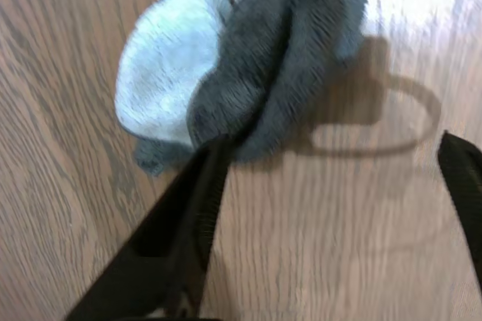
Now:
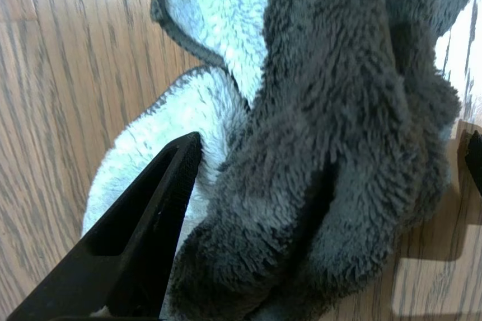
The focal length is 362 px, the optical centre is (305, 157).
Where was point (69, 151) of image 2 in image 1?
[90, 41]
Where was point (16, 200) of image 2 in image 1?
[47, 83]
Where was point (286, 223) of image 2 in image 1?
[265, 50]
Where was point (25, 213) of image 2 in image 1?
[55, 94]
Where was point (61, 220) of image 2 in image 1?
[85, 99]
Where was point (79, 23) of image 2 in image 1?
out of view
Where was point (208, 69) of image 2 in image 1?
out of view
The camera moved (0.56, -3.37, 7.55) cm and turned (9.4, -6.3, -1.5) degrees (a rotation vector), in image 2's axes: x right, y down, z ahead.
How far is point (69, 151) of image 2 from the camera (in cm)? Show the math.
Match in image 1: (90, 41)
Lens distortion: small
Corrected for the turn = (90, 41) rotated by (-9.4, 6.3, 1.5) degrees = (150, 104)
Parallax in x = 150 - 69 = 81 px
Pixels from centre = 150 - 305 = -155 px
Depth = (focal length · move right - pixels from centre · move ahead) / parallax = (362 · 0.56 - (-155) · 7.55) / 81 = (202.72 - (-1170.25)) / 81 = 1372.97 / 81 = 17.0 cm
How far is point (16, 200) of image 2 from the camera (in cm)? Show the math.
Match in image 1: (47, 83)
Lens distortion: small
Corrected for the turn = (47, 83) rotated by (-9.4, 6.3, 1.5) degrees = (108, 141)
Parallax in x = 108 - 16 = 92 px
Pixels from centre = 108 - 305 = -197 px
Depth = (focal length · move right - pixels from centre · move ahead) / parallax = (362 · 0.56 - (-197) · 7.55) / 92 = (202.72 - (-1487.35)) / 92 = 1690.07 / 92 = 18.4 cm
